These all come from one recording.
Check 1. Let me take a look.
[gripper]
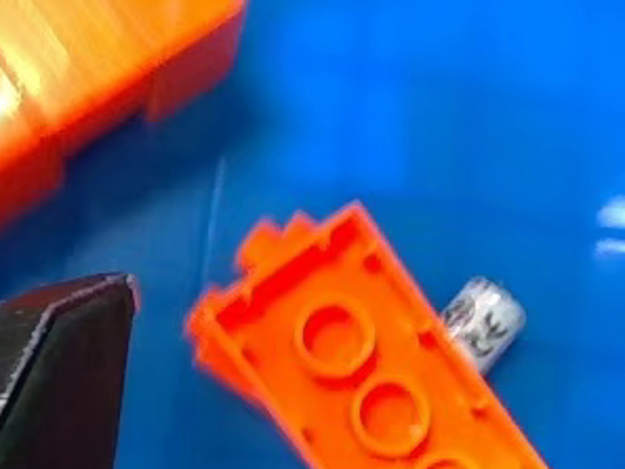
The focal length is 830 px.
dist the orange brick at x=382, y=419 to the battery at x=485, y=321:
3.1 centimetres.
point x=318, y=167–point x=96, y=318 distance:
7.2 centimetres.
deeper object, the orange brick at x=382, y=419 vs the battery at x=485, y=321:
The battery.
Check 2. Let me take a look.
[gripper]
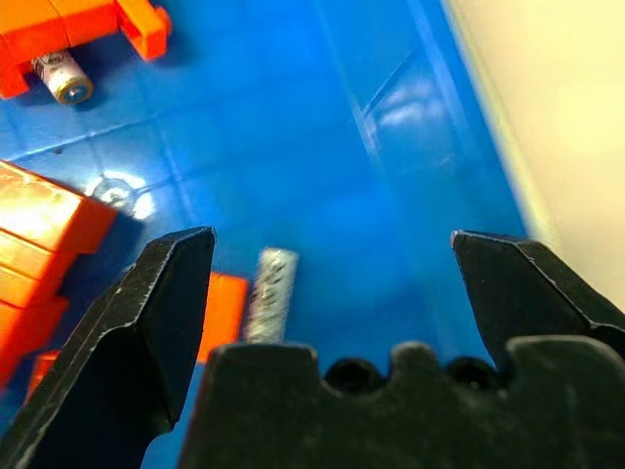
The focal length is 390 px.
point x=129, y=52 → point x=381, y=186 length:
10.9 centimetres.
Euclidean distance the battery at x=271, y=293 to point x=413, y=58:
8.7 centimetres.
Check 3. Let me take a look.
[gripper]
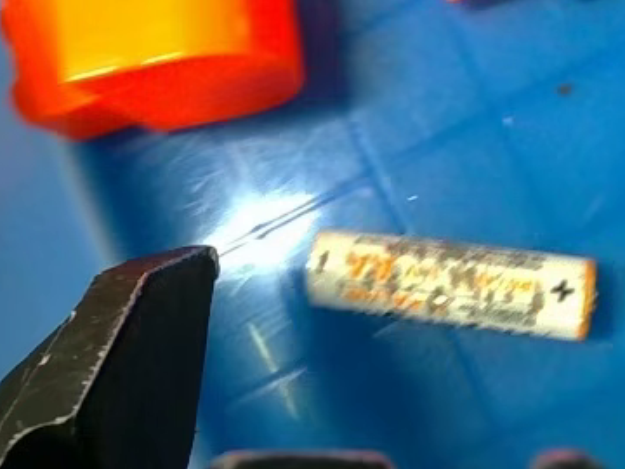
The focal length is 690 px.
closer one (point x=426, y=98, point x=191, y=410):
Point x=191, y=410.
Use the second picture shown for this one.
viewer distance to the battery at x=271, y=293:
13.4 centimetres.
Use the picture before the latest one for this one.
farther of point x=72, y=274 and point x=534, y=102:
Point x=534, y=102.
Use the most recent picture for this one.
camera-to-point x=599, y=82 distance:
11.1 centimetres.
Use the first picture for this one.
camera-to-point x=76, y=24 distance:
12.2 centimetres.
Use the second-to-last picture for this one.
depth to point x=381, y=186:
15.0 centimetres.
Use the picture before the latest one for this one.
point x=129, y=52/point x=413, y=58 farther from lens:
Point x=129, y=52.
